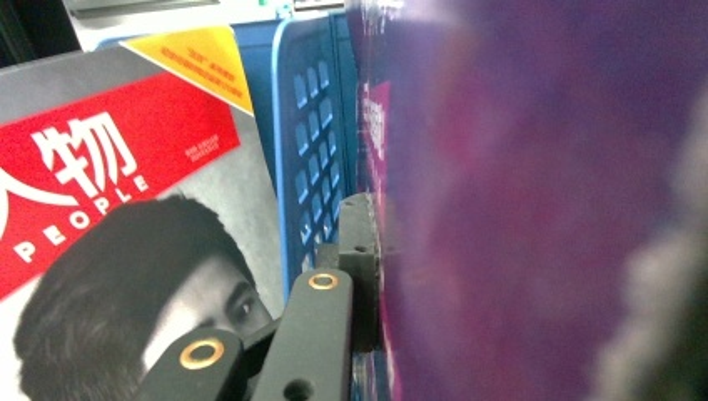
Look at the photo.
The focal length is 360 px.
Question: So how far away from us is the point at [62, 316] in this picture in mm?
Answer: 130 mm.

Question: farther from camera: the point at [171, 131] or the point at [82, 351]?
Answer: The point at [171, 131].

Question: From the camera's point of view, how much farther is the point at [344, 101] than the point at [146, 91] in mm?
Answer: 58 mm.

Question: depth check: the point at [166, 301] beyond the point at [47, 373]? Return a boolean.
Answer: True

